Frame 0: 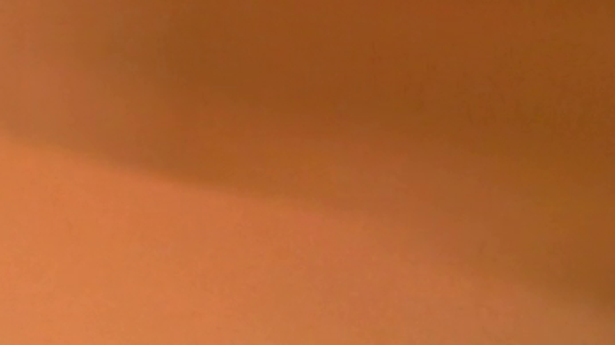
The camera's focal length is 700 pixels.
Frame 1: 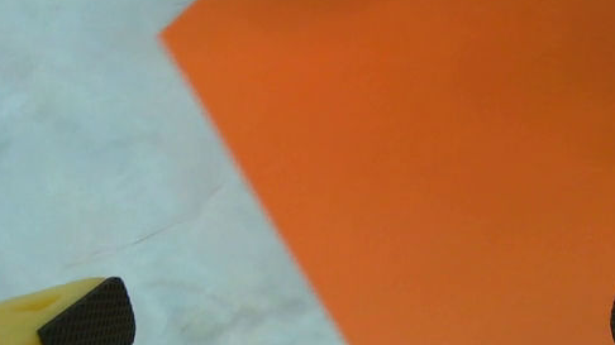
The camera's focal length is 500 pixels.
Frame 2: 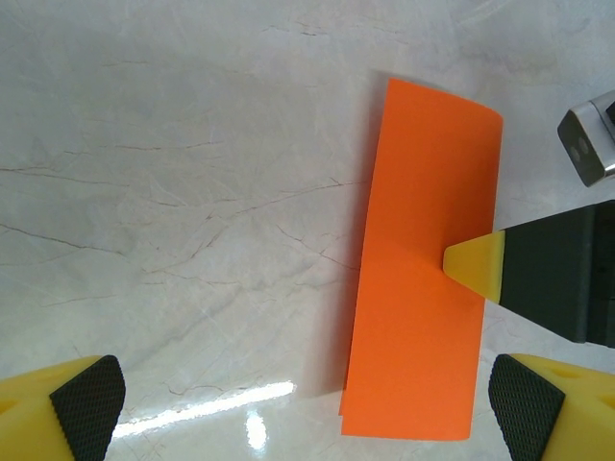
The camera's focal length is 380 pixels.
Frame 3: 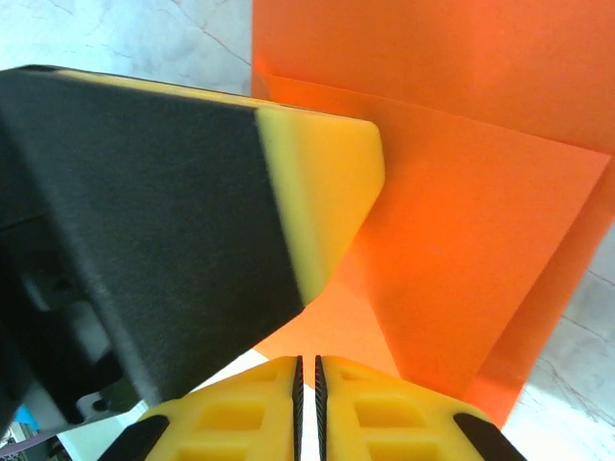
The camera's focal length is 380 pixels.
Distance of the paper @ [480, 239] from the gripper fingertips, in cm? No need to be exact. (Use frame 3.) 5 cm
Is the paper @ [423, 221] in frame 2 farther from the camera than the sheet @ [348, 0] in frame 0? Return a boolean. true
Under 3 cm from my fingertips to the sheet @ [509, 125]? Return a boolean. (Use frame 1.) false
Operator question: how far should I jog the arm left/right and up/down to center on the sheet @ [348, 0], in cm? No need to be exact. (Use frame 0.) 1 cm to the right, 4 cm up
